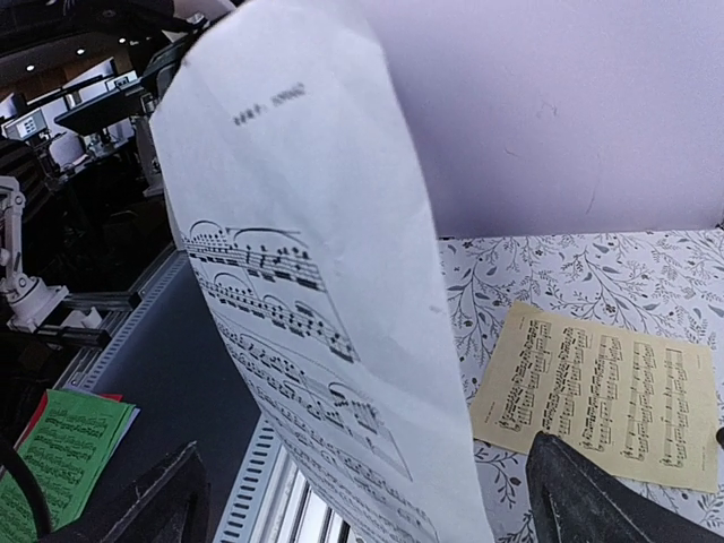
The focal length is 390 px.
the sheet at x=627, y=396 lateral offset:
Right by 295 mm
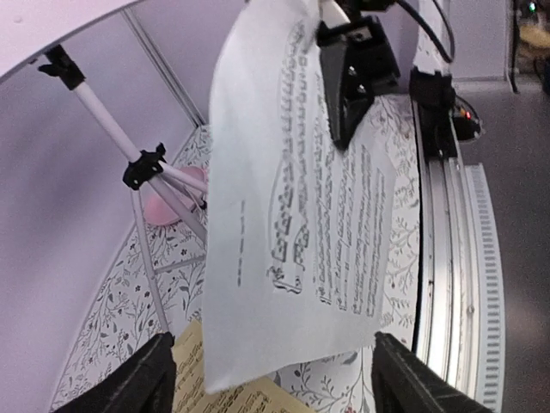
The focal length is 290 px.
the sheet at x=260, y=396 lateral offset:
Left by 18 mm
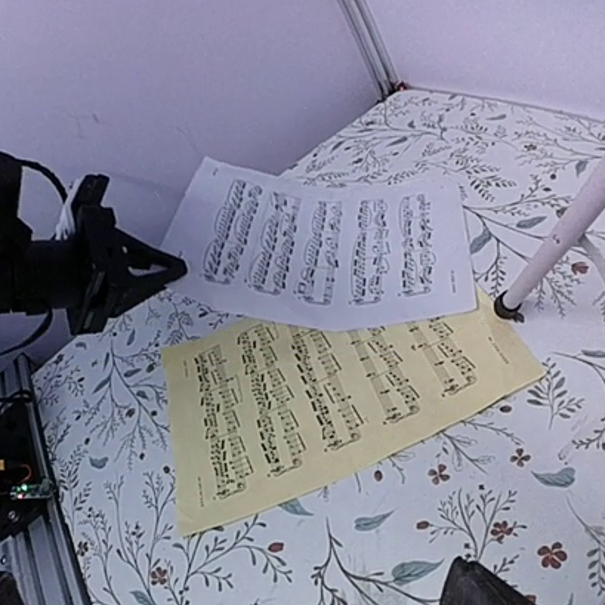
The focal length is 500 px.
the sheet at x=324, y=269 lateral offset:
Right by 93 mm
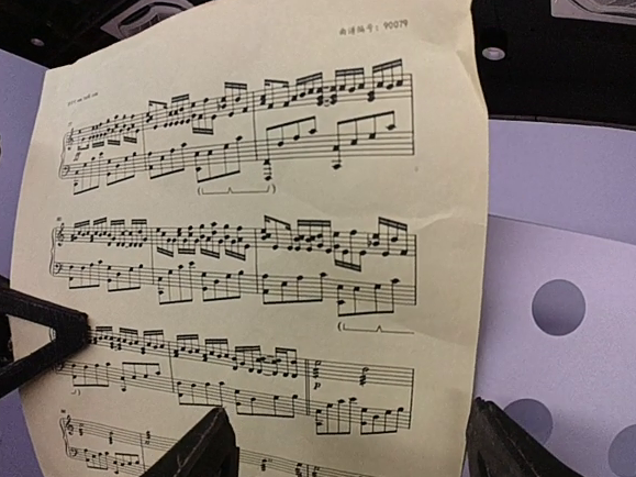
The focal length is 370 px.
the sheet at x=254, y=192 lateral offset:
Left by 33 mm
